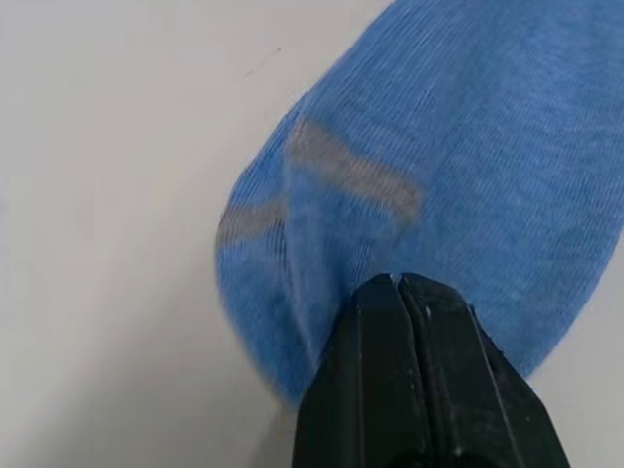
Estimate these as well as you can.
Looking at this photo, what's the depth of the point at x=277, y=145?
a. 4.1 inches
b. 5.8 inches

a

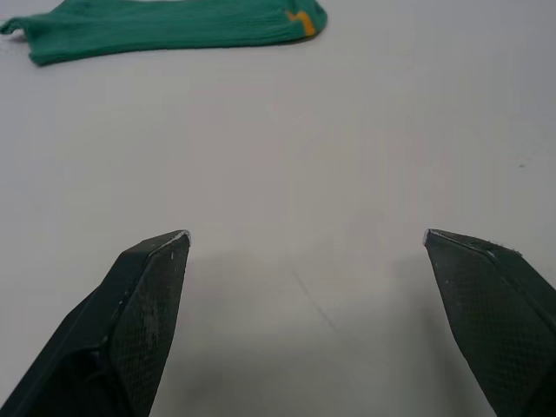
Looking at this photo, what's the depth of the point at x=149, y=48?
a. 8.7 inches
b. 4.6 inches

a

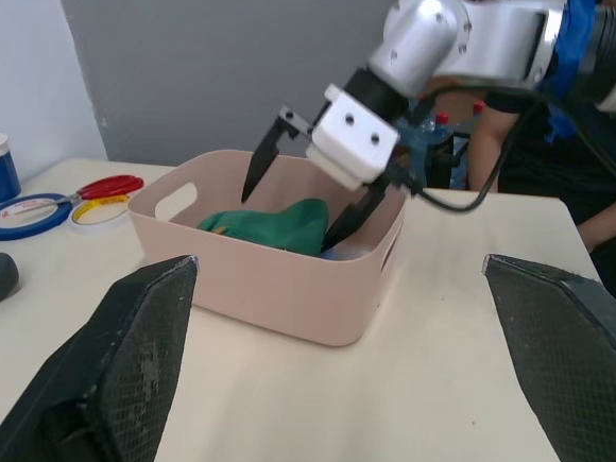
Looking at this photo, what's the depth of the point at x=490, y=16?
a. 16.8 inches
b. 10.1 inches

b

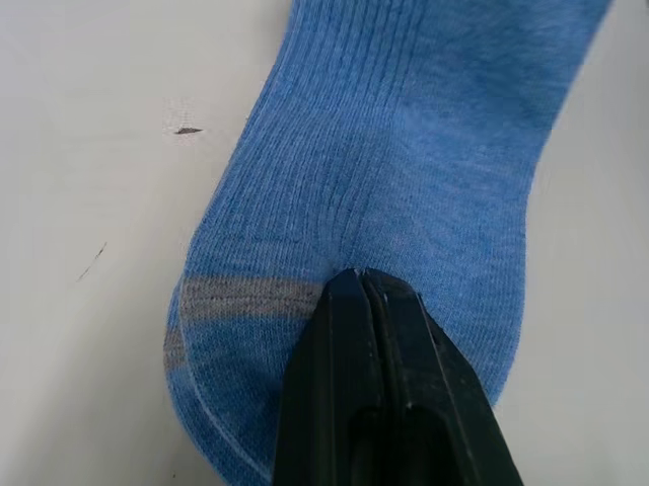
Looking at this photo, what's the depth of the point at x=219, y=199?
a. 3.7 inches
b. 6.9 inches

a

